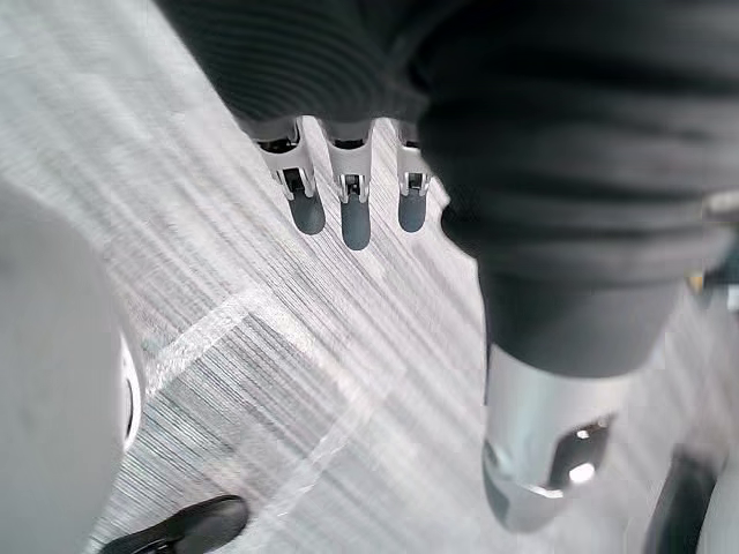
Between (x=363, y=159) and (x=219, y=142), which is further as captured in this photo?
(x=219, y=142)

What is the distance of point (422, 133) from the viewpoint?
0.06 m

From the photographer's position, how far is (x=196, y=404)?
476mm

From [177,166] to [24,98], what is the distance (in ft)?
0.58

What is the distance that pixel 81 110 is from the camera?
449mm

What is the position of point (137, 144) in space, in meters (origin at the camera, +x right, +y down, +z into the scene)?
(-0.327, -0.192, 0.475)

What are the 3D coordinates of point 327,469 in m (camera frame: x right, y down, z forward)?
(-0.084, 0.295, 0.565)

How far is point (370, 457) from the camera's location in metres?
0.60

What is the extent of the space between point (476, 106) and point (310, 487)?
0.62 m

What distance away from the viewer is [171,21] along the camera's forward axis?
6.2 cm

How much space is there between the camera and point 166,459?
1.493 ft

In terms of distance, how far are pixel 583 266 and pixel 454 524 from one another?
800mm

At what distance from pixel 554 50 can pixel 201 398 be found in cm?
54.5

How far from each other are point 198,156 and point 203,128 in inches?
1.74

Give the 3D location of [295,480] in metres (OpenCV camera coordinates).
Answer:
(-0.129, 0.299, 0.538)

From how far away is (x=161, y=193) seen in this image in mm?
481

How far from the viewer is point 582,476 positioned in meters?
0.07

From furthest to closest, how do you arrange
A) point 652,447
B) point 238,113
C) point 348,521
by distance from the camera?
point 652,447 > point 348,521 > point 238,113

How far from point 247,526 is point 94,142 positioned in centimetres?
56.3

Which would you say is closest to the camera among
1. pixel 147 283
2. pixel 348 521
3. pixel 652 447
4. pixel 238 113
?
pixel 238 113

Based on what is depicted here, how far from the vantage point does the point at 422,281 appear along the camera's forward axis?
2.224 feet

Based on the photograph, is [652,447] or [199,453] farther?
[652,447]

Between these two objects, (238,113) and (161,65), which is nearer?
(238,113)
